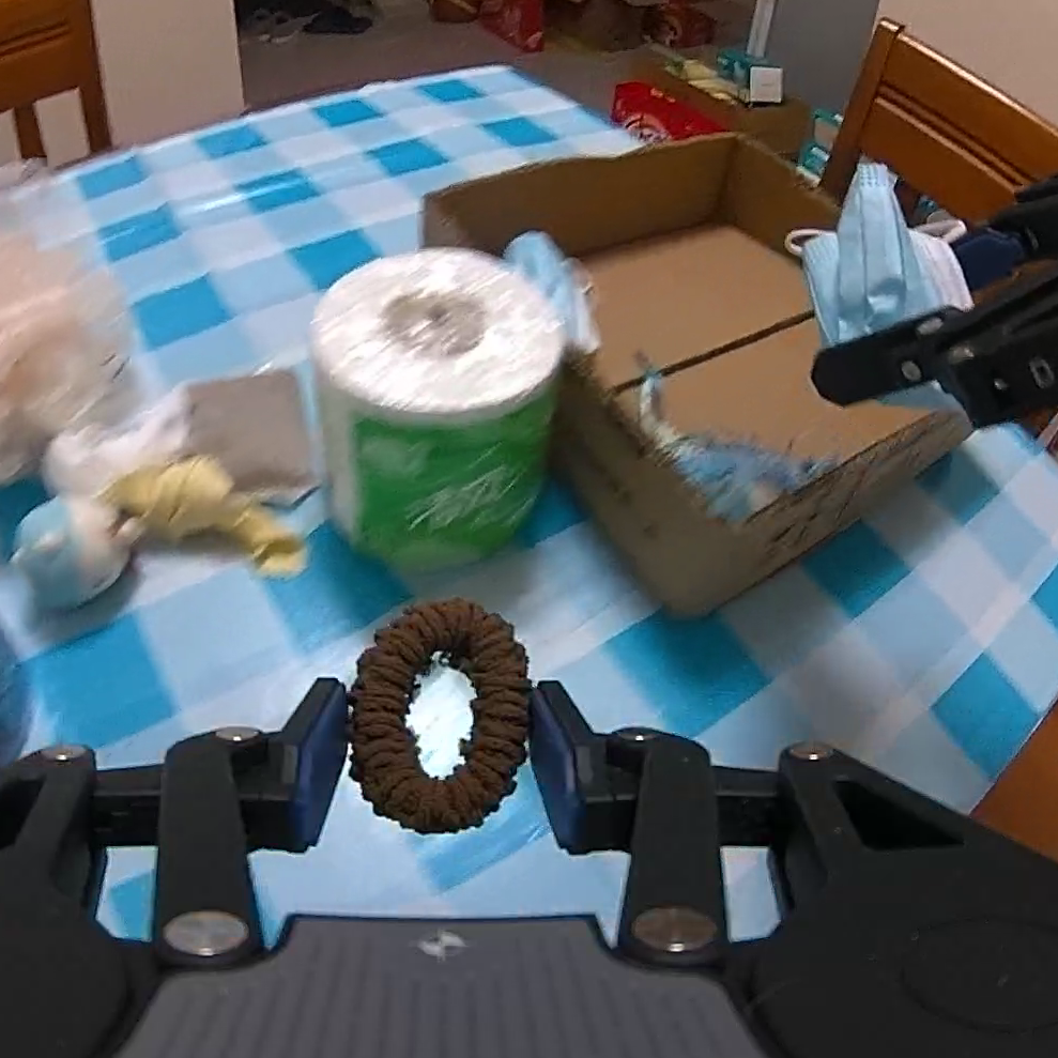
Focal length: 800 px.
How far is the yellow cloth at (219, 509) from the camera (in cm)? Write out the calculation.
True size ≈ 8.6 cm
Edge pixels: (121, 476), (300, 538)
Size in the image = √((300 - 121)² + (538 - 476)²) = 189 px
Distance from the camera = focal length × true size / size in the image = 800 × 8.6 / 189 = 36.4 cm
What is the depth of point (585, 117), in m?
0.664
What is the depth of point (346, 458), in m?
0.311
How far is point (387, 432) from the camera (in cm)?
28.6
